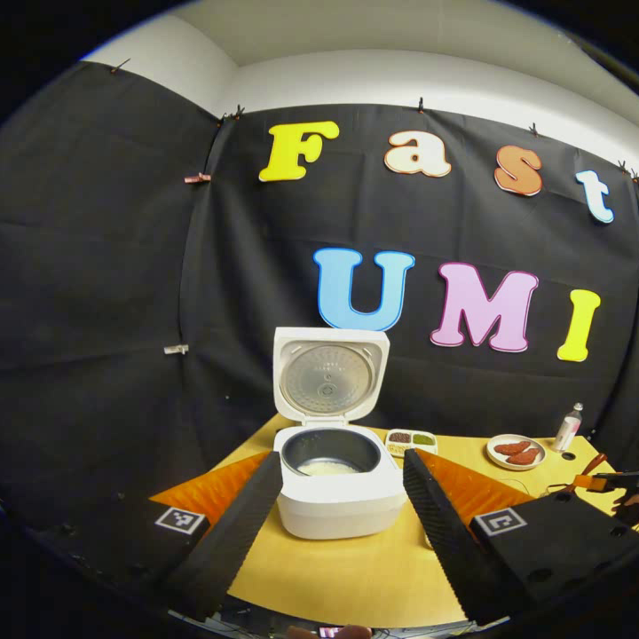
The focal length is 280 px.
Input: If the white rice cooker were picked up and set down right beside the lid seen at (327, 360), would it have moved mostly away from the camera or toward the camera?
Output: away from the camera
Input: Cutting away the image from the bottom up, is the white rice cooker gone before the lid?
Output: yes
